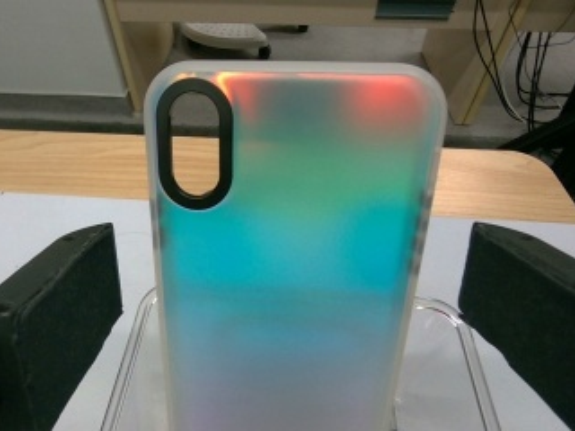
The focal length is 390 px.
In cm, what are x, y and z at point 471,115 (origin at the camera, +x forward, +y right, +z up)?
(142.3, 64.4, 35.1)

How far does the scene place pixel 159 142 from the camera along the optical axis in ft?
0.316

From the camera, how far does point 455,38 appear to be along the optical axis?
1456 mm

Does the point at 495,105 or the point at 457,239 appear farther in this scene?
the point at 495,105

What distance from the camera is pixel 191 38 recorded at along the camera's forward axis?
165.2 cm

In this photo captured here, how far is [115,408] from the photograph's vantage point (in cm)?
16.3

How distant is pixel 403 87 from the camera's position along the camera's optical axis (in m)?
0.093

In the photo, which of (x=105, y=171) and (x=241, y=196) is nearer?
(x=241, y=196)

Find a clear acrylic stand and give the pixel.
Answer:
(453, 343)

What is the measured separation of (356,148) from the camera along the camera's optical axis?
98mm

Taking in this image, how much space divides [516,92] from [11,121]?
1.790 metres

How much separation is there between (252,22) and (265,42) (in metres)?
0.487

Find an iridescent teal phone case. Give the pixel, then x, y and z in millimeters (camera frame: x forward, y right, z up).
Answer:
(293, 252), at (107, 1, -10)

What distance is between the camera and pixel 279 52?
1.731 metres

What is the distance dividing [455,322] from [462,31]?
148.6cm

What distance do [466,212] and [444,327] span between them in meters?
0.112

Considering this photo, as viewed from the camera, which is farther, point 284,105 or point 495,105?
point 495,105

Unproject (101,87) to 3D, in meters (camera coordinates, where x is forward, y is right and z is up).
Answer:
(1.322, -0.657, 0.454)

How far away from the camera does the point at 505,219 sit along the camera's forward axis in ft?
0.926
